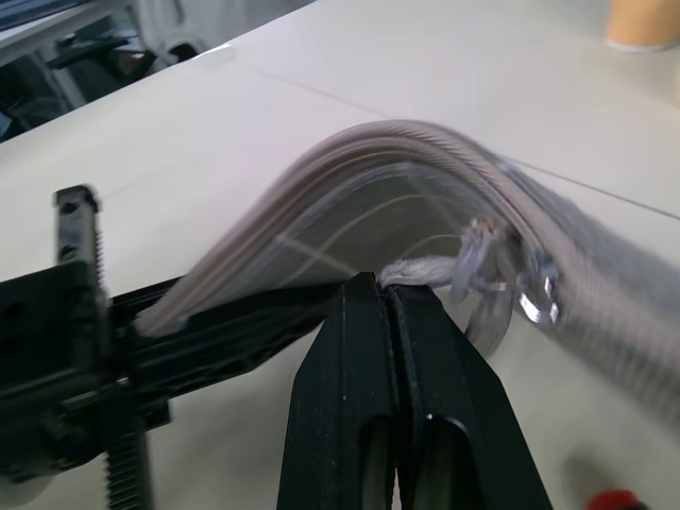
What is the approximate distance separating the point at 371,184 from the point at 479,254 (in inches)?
1.11

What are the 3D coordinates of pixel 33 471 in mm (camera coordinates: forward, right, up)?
(110, -80, -57)

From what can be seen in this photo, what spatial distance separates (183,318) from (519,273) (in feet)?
0.270

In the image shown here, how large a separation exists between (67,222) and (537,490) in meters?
0.134

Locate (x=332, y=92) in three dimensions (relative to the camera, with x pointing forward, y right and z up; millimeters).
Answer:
(404, -4, 155)

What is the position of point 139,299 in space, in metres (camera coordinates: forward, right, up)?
(0.117, -0.055, -0.013)

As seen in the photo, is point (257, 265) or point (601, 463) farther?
point (601, 463)

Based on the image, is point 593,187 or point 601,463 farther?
point 593,187

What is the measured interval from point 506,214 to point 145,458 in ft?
0.353

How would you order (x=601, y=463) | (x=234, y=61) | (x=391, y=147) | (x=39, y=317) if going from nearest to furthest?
(x=391, y=147), (x=39, y=317), (x=601, y=463), (x=234, y=61)

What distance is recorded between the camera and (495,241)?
0.242ft

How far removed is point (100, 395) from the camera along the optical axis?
10.8 centimetres

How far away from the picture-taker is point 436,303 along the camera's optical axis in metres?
0.073

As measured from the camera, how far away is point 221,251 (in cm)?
10.4

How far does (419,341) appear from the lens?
6.8cm

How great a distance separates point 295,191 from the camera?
0.091 m

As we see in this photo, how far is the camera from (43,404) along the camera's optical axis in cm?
9.9

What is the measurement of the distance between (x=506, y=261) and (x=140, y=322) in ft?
0.304

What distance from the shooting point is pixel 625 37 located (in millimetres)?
358

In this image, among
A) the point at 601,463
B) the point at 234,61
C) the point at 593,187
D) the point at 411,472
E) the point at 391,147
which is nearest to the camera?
the point at 411,472

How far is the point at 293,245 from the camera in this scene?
101 millimetres

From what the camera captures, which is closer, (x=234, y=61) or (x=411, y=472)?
(x=411, y=472)

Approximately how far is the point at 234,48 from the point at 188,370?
0.546 meters
